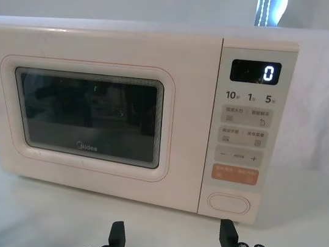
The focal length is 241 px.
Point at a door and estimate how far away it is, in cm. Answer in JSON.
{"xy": [91, 115], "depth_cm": 33.5}
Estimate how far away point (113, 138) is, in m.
0.342
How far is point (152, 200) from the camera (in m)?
0.363
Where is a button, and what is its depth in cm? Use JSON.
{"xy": [230, 204], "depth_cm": 33.0}
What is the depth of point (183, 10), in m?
0.611
